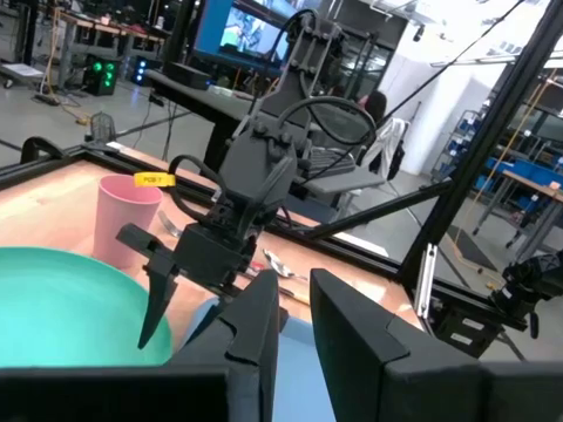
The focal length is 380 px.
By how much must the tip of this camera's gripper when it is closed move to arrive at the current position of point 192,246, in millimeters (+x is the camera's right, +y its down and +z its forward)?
(-80, 11, 218)

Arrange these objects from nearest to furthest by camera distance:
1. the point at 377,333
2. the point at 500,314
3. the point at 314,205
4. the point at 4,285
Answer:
1. the point at 377,333
2. the point at 4,285
3. the point at 500,314
4. the point at 314,205

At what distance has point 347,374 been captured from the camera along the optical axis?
0.248 ft

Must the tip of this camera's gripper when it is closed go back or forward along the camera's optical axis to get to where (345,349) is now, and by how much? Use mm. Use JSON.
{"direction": "back", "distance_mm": 33}

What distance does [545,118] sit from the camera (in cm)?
465.5

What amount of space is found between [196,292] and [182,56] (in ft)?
3.192

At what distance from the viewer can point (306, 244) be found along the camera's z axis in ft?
2.586

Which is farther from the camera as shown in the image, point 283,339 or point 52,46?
point 52,46

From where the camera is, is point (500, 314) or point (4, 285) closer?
point (4, 285)

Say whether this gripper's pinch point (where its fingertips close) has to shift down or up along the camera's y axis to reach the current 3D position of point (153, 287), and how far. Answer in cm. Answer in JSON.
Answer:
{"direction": "down", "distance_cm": 5.3}

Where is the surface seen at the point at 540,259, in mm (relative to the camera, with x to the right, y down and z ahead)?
(505, 96, 774)

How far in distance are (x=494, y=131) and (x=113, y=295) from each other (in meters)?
0.675

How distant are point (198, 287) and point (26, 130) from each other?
325.8 centimetres

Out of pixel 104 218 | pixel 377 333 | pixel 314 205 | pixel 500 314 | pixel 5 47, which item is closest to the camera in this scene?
pixel 377 333

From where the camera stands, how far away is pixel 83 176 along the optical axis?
27.38 inches

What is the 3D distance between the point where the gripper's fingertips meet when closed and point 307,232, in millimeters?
680

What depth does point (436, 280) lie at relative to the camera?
0.832 metres

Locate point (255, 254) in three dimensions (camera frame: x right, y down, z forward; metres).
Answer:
(-0.048, 0.078, 0.670)

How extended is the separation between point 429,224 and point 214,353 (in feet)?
2.532

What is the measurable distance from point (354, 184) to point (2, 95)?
3.905 meters

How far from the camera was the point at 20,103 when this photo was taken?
3500 mm

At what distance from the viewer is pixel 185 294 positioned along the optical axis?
0.495 m

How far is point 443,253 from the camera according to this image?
3.532 metres

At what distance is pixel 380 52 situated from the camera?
4777mm

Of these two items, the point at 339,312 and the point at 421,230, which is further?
the point at 421,230

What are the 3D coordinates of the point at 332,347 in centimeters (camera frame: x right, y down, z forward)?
(1.1, 3.0, 8.5)

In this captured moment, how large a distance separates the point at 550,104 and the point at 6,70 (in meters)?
6.165
